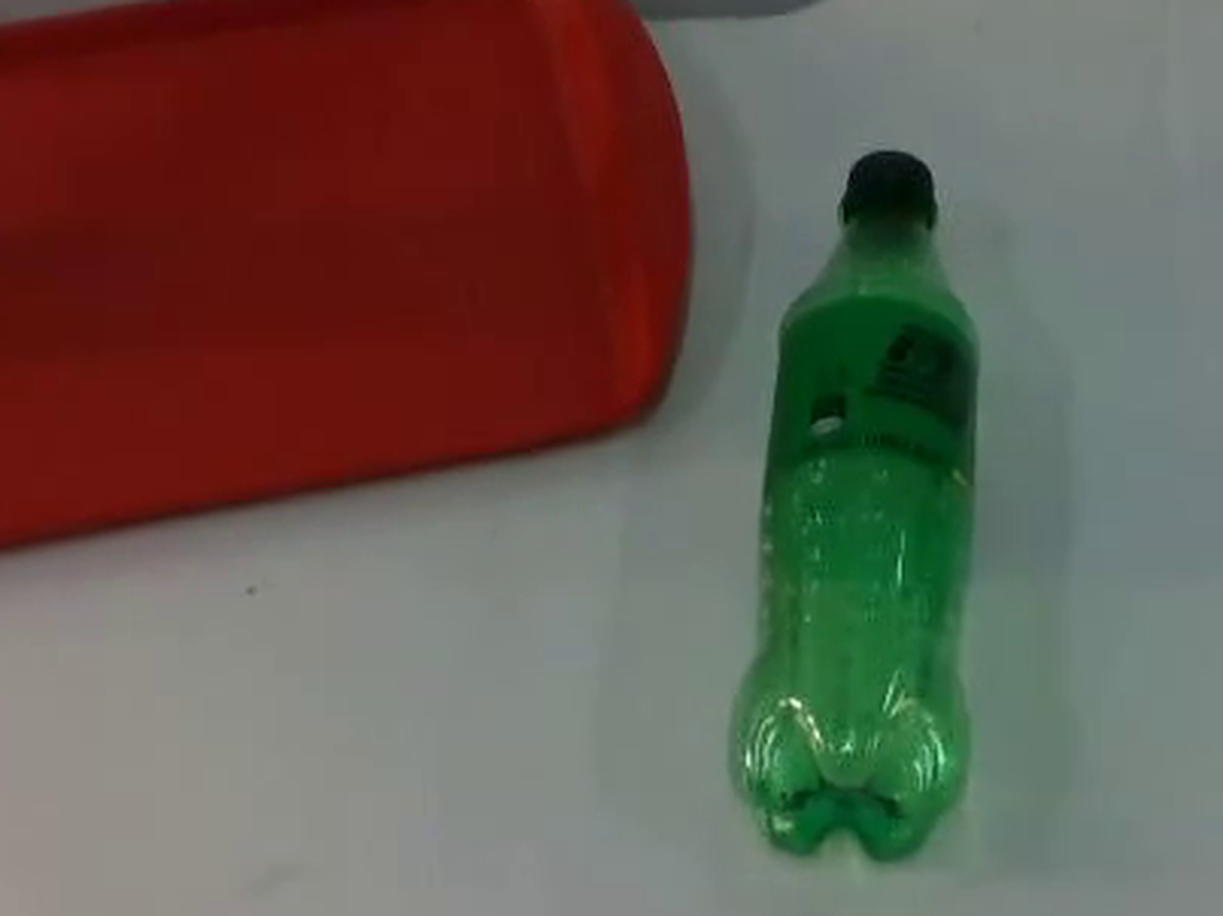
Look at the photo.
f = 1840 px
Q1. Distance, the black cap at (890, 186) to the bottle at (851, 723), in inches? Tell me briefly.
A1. Roughly 8.3 in in a straight line.

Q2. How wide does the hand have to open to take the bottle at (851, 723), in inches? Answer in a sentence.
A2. My estimate is 2.2 in.

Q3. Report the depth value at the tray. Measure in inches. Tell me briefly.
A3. Around 25.6 in.

